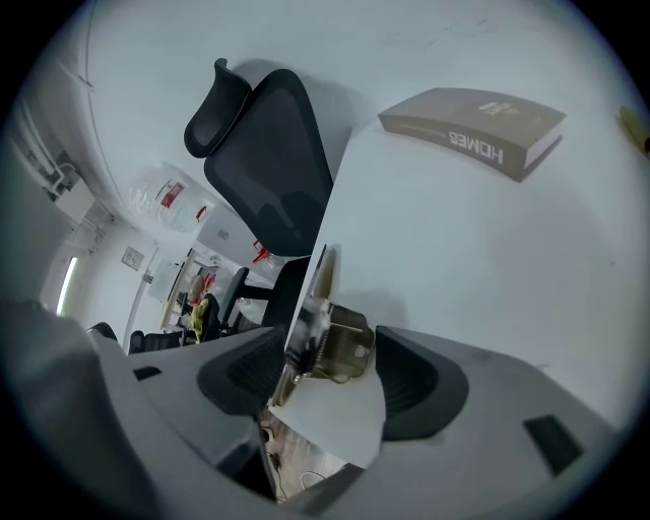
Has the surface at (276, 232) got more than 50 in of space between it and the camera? No
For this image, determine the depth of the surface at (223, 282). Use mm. 1452 mm
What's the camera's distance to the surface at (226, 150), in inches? 16.1 in
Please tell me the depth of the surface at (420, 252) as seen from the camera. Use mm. 133 mm
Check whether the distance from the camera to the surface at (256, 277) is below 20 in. No
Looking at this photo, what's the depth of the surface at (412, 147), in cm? 20.1 cm
